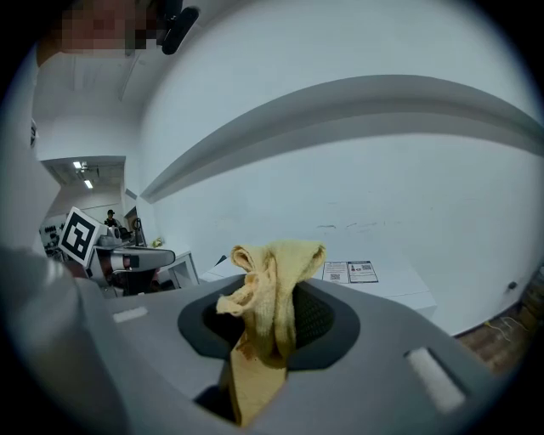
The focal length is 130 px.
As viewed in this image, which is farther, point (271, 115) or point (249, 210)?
point (249, 210)

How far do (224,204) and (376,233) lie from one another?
31.82 inches

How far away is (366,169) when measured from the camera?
0.42 m

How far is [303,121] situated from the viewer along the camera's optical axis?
0.50m

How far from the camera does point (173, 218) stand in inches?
46.47

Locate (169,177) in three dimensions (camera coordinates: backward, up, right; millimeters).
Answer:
(-1027, 346, -986)

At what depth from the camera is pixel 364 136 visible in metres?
0.40

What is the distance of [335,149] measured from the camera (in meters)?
0.46

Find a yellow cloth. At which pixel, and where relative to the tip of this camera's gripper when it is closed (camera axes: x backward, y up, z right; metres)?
(272, 276), offset (0.022, 0.009, 0.008)

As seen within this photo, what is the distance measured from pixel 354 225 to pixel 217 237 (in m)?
0.83

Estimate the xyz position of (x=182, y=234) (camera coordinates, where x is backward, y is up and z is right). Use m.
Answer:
(-1.127, -0.213, -0.894)

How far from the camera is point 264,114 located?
456mm

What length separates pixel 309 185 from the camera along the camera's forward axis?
0.53 metres

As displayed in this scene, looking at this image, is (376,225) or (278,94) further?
(376,225)

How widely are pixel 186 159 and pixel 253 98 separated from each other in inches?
24.44

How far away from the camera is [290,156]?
0.55 meters

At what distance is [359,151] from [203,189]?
3.122 feet

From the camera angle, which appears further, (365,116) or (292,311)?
(365,116)
